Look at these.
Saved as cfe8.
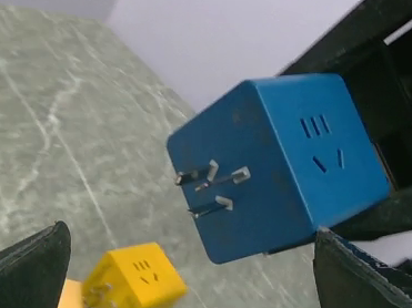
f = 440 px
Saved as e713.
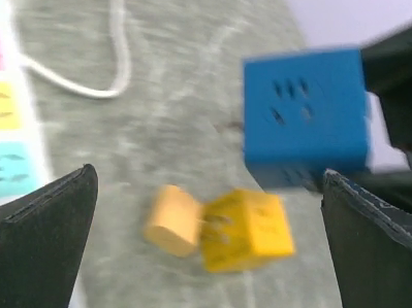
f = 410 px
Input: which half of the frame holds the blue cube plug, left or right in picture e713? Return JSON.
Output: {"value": "right"}
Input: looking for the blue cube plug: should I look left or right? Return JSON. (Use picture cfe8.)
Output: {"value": "right"}
